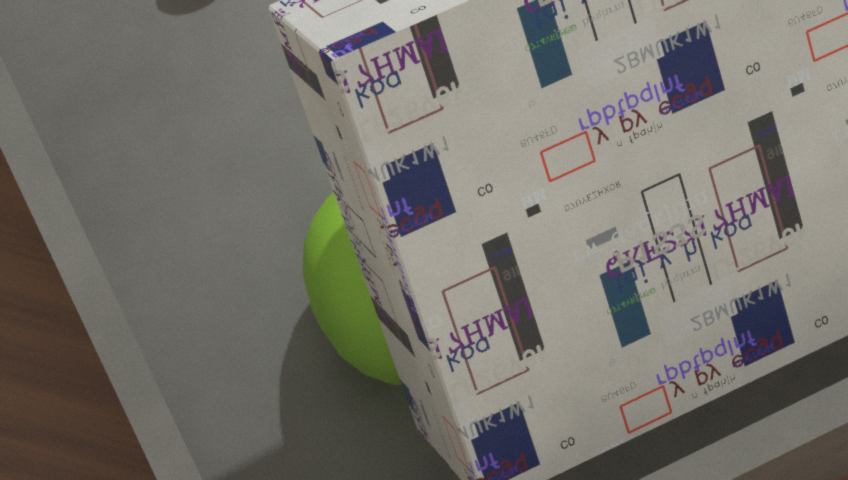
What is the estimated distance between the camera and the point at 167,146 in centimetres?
98.4

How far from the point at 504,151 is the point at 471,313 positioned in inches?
2.04

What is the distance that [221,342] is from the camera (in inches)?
37.91

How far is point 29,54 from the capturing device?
0.995 m

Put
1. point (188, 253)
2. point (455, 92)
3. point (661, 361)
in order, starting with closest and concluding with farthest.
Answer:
point (455, 92) < point (661, 361) < point (188, 253)

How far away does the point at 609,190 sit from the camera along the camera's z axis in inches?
32.67

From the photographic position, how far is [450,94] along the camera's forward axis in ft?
2.625

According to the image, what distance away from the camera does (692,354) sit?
33.87 inches

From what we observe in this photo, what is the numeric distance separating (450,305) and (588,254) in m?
0.046

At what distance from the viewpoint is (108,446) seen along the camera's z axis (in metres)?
0.956

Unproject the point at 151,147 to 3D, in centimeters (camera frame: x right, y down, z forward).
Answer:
(-9.9, -3.3, 98.4)

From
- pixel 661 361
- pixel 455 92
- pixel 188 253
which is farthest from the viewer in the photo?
pixel 188 253

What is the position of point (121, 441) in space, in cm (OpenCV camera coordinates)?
(-10.6, 7.1, 95.6)

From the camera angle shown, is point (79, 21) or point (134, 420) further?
point (79, 21)

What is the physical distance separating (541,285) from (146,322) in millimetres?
190

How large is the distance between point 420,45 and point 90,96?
23.2 centimetres

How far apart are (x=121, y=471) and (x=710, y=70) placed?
266 mm

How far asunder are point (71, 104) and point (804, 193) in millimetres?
284

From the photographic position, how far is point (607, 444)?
2.823 ft

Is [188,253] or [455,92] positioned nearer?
[455,92]

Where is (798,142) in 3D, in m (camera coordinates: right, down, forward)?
(0.117, -0.030, 0.848)

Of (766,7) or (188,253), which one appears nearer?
(766,7)

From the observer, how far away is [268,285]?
3.179 ft
